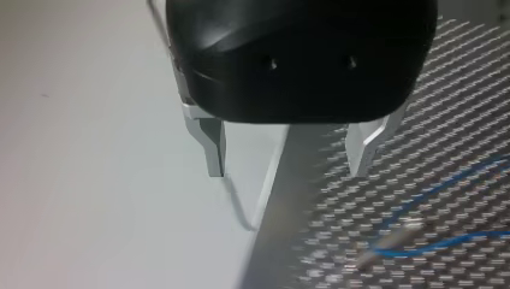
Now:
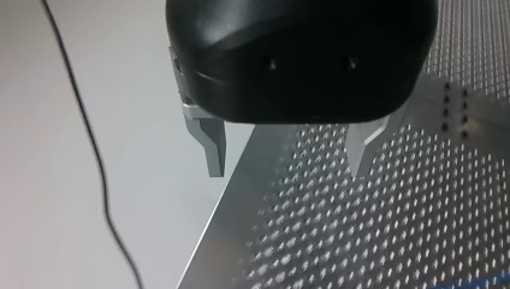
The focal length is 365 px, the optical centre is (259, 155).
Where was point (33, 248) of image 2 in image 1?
[139, 177]
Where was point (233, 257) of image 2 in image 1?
[310, 165]
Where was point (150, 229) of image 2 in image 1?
[233, 150]
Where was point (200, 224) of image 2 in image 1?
[275, 141]
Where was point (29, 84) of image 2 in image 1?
[97, 39]
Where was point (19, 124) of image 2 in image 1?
[99, 75]
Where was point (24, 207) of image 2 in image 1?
[123, 145]
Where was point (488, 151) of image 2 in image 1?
out of view
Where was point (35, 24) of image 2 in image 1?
out of view
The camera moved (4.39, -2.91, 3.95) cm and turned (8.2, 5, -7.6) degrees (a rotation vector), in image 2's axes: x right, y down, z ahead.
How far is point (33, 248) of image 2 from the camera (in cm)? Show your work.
In image 1: (139, 177)
Lens distortion: small
Without the rotation = (139, 177) rotated by (-8.2, -5, 7.6) degrees = (95, 213)
Parallax in x = 95 − 33 = 62 px
Pixels from centre = 95 − 259 = -164 px
Depth = (focal length × move right − pixels from centre × move ahead) ÷ parallax = (365 × 4.39 − (-164) × 3.95) ÷ 62 = (1602.35 − (-647.8)) ÷ 62 = 2250.15 ÷ 62 = 36.3 cm
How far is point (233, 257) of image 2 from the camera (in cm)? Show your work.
In image 1: (310, 165)
Lens distortion: small
Without the rotation = (310, 165) rotated by (-8.2, -5, 7.6) degrees = (273, 222)
Parallax in x = 273 − 233 = 40 px
Pixels from centre = 273 − 259 = 14 px
Depth = (focal length × move right − pixels from centre × move ahead) ÷ parallax = (365 × 4.39 − 14 × 3.95) ÷ 40 = (1602.35 − 55.3) ÷ 40 = 1547.05 ÷ 40 = 38.7 cm
